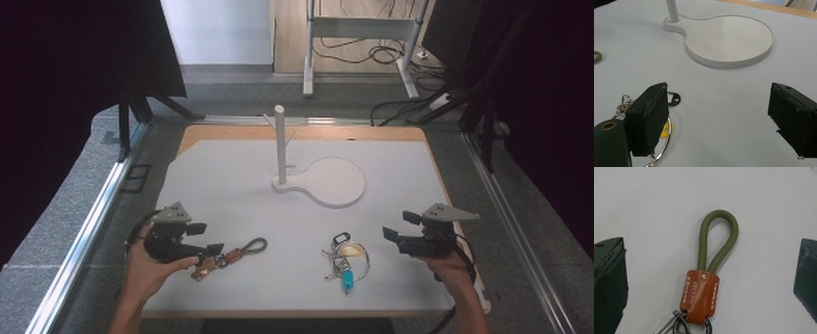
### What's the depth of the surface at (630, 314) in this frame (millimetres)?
187 millimetres

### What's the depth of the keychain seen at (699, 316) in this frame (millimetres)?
186 millimetres

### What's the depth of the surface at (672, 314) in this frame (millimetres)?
194 millimetres

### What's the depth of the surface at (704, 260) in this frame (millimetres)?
214 millimetres

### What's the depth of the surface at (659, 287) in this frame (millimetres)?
202 millimetres

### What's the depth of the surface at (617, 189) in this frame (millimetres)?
238 millimetres

